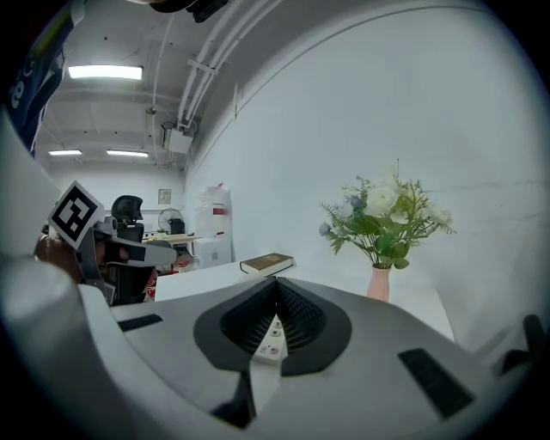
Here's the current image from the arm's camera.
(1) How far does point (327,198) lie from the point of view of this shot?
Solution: ~20 inches
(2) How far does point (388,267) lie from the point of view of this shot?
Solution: ~8 inches
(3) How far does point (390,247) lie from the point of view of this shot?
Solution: ~7 inches
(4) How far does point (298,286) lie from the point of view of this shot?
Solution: ~4 inches
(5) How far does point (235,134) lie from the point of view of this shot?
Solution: ~46 inches
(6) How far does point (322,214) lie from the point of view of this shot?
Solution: ~21 inches
